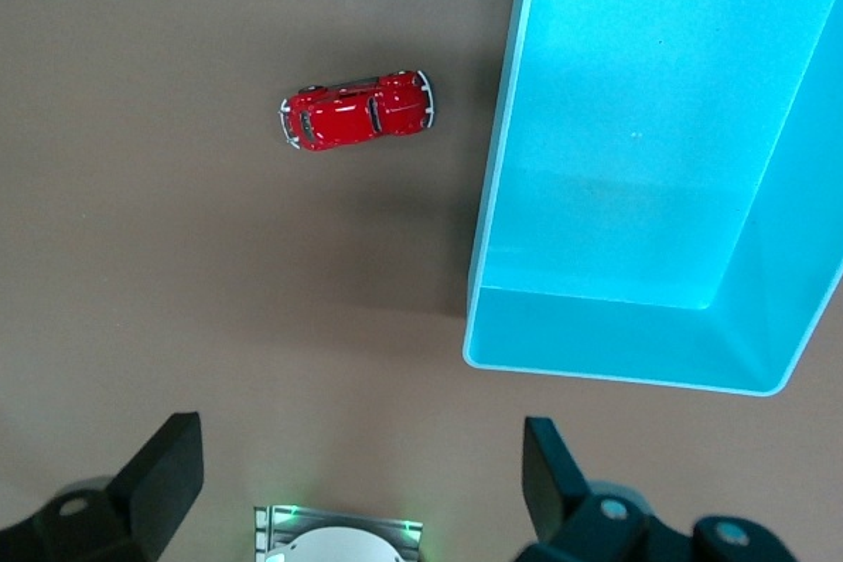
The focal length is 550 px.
The gap between the jaw tips and the toy is about 279 millimeters.
